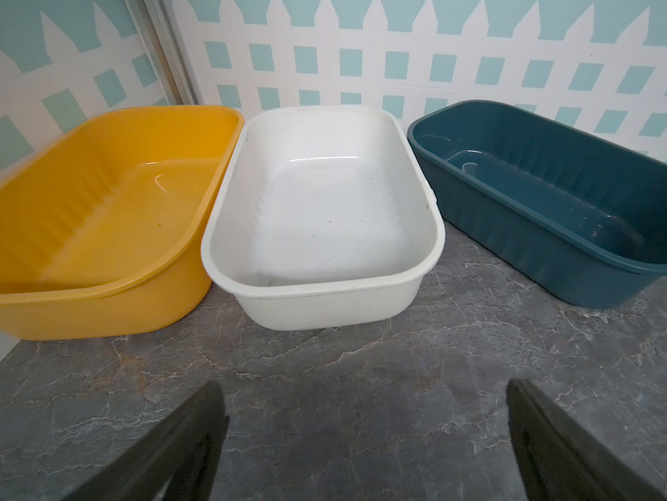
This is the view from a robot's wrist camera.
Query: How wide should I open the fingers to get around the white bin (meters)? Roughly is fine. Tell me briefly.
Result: About 0.16 meters across.
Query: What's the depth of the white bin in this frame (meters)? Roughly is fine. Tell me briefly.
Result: I'd estimate 0.28 meters.
